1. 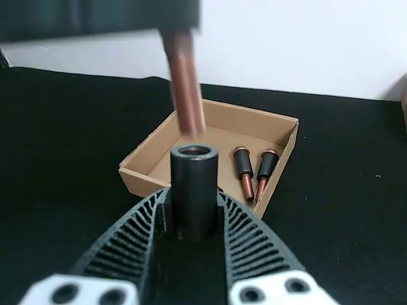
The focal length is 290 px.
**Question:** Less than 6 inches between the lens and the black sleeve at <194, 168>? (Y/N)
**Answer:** Y

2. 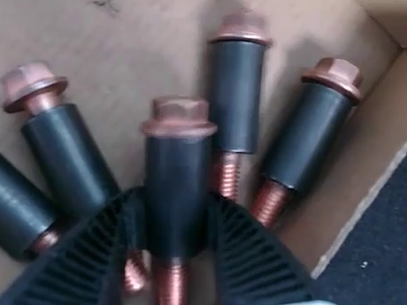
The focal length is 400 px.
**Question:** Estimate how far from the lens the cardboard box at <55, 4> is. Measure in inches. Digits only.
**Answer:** 5

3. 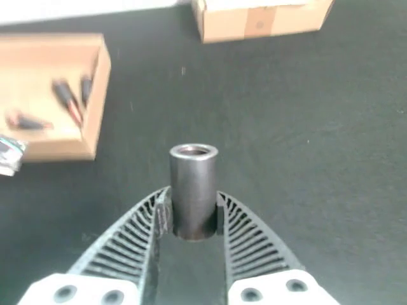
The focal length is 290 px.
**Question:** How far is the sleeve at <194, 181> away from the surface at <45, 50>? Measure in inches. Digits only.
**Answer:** 14

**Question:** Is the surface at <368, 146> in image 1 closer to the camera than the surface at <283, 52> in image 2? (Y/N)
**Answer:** N

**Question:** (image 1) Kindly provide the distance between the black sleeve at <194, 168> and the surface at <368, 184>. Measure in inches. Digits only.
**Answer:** 11

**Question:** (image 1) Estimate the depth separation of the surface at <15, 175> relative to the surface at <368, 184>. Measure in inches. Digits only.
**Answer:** 3

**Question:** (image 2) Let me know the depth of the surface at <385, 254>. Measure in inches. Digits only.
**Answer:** 6

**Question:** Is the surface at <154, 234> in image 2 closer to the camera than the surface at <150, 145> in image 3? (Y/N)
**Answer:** Y

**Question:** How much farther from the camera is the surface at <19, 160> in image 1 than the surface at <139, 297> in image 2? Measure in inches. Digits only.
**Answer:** 11

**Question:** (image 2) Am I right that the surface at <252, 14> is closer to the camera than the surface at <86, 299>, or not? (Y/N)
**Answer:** N

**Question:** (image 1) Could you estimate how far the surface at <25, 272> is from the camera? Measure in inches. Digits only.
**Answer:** 11

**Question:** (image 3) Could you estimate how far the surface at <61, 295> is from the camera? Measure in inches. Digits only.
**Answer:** 3

